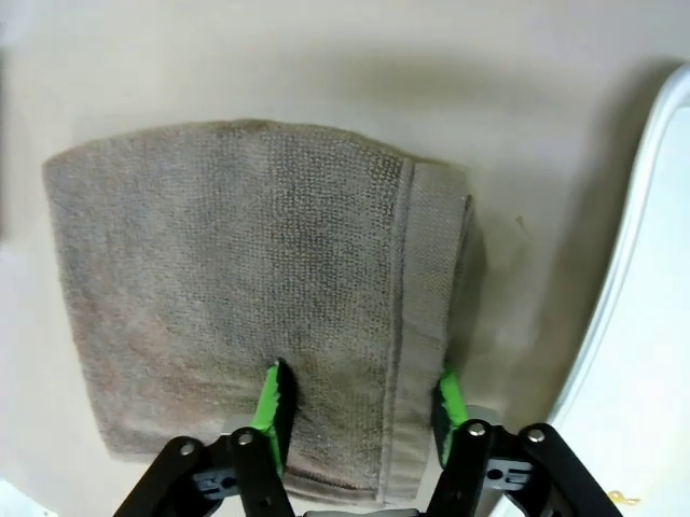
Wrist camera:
Question: Find the depth of the towel at (217, 248). Use a full sentence.
Answer: The estimated depth of the towel at (217, 248) from the camera is 126 millimetres.

Question: Find the depth of point (520, 144). Use a full sentence.
Answer: The estimated depth of point (520, 144) from the camera is 119 millimetres.

Question: Find the depth of point (640, 218). Use a full sentence.
Answer: The estimated depth of point (640, 218) from the camera is 94 millimetres.

Question: Find the depth of point (248, 108). Use a full sentence.
Answer: The estimated depth of point (248, 108) from the camera is 127 millimetres.

